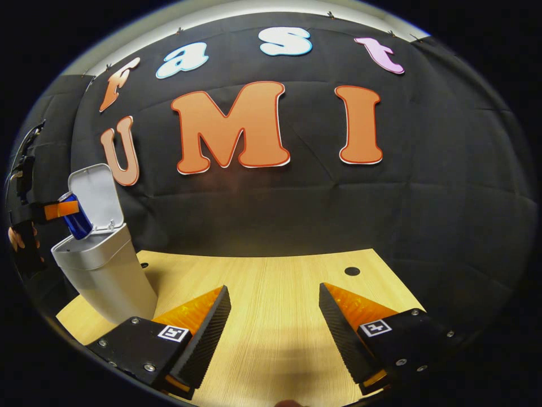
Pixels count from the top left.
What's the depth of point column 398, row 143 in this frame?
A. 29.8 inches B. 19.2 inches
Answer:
B. 19.2 inches
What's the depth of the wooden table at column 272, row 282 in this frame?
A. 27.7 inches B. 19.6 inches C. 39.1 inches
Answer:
B. 19.6 inches
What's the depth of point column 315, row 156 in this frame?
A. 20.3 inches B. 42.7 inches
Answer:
A. 20.3 inches
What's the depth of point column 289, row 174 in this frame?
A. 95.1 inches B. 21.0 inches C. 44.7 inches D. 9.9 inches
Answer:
B. 21.0 inches
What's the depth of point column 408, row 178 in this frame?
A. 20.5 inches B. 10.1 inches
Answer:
A. 20.5 inches
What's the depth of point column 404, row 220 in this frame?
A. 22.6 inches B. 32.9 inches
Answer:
A. 22.6 inches
